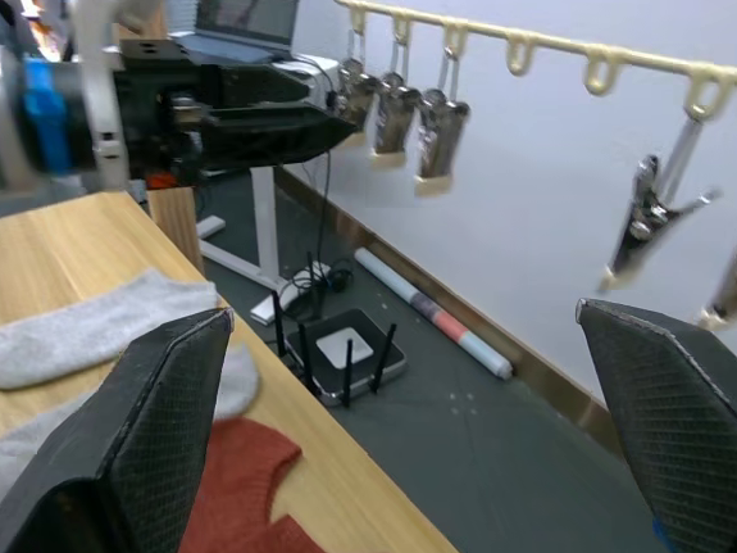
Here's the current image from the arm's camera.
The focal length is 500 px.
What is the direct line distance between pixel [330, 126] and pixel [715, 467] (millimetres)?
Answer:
206
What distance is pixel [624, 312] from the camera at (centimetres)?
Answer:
9.2
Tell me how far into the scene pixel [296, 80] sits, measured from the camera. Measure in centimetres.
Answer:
24.6
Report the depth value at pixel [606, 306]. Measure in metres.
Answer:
0.101
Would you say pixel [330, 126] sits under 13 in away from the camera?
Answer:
yes
